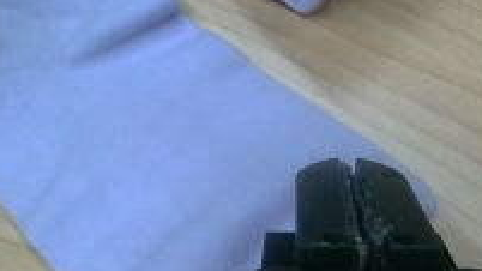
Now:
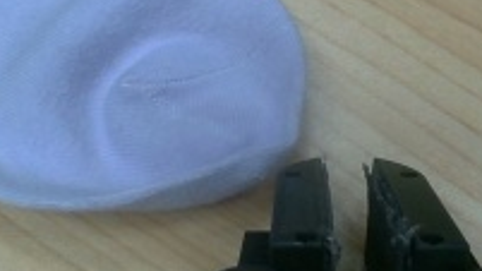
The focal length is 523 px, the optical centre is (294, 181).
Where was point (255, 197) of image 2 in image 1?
out of view
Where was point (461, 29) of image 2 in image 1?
out of view
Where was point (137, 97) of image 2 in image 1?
hidden
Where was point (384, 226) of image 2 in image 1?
on the gripper
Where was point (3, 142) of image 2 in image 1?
out of view
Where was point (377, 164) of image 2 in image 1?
on the gripper
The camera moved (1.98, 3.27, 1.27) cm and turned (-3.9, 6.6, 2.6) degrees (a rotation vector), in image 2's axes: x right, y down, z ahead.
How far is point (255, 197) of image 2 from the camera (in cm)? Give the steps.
Match in image 1: out of view, so can't triangulate
Depth by eye ≈ 11.6 cm
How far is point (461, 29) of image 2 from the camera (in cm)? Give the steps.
Match in image 1: out of view, so can't triangulate
Depth by eye ≈ 13.2 cm
